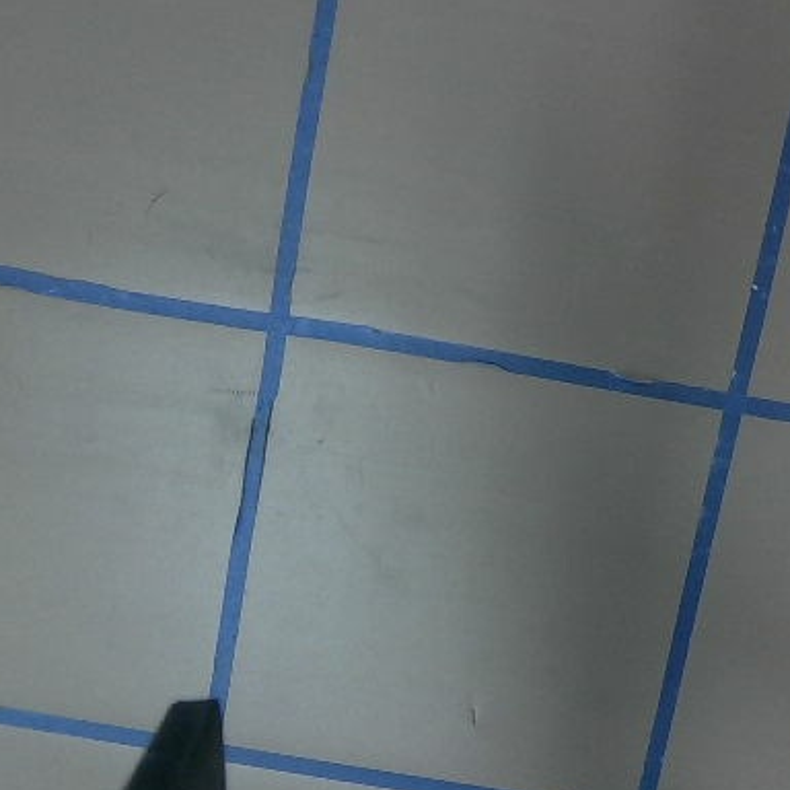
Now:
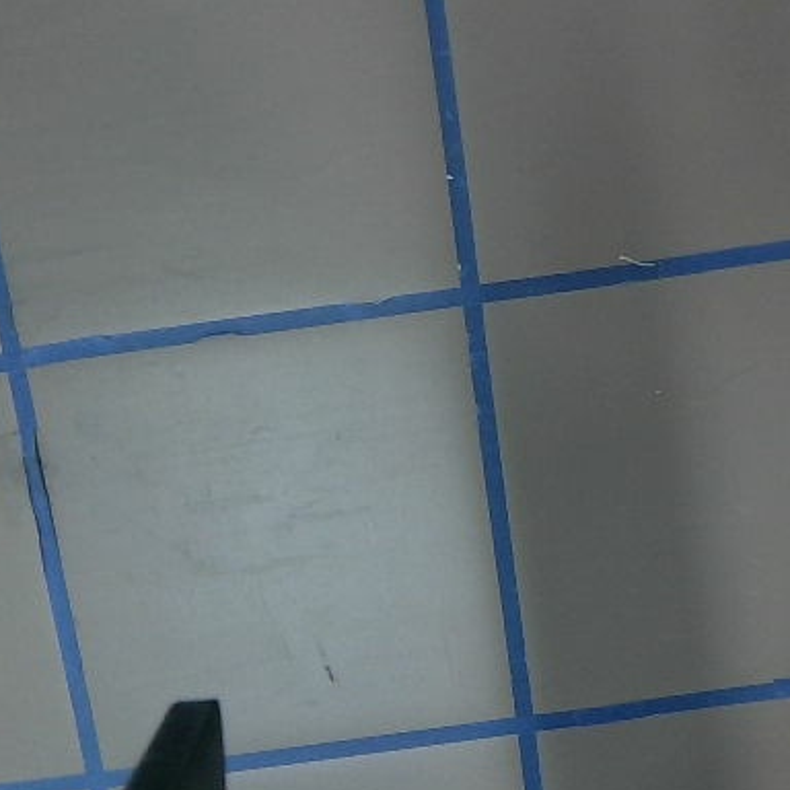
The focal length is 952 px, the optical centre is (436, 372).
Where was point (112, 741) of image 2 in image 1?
[237, 717]
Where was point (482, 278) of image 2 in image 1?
[750, 391]
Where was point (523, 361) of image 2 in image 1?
[760, 479]
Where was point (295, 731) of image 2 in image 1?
[418, 760]
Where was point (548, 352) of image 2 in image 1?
[786, 479]
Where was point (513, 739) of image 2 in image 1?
out of view
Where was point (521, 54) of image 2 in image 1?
out of view
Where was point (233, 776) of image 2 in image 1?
[342, 786]
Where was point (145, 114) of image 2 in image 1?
[490, 132]
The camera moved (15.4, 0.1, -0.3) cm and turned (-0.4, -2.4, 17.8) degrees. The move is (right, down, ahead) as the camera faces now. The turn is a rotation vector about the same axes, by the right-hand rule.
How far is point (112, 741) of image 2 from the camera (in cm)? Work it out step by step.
Same point in image 1: (237, 717)
Lens distortion: small
Corrected for the turn = (237, 717) rotated by (0.4, 2.4, -17.8) degrees = (391, 746)
Parallax in x = 391 − 112 = 279 px
Pixels from centre = 391 − 436 = -45 px
Depth = (focal length × move right − pixels from centre × move ahead) / parallax = (952 × 15.4 − (-45) × (-0.3)) / 279 = (14660.8 − 13.5) / 279 = 14647.3 / 279 = 52.5 cm
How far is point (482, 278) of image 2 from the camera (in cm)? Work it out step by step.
Same point in image 1: (750, 391)
Lens distortion: small
Corrected for the turn = (750, 391) rotated by (0.4, 2.4, -17.8) degrees = (784, 280)
Parallax in x = 784 − 482 = 302 px
Pixels from centre = 784 − 436 = 348 px
Depth = (focal length × move right − pixels from centre × move ahead) / parallax = (952 × 15.4 − 348 × (-0.3)) / 302 = (14660.8 − (-104.4)) / 302 = 14765.2 / 302 = 48.9 cm
